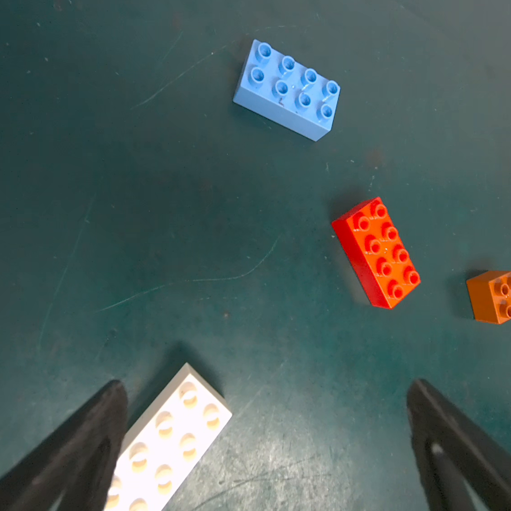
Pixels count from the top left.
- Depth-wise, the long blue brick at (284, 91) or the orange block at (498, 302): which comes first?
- The long blue brick.
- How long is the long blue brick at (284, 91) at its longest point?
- ~6.2 centimetres.
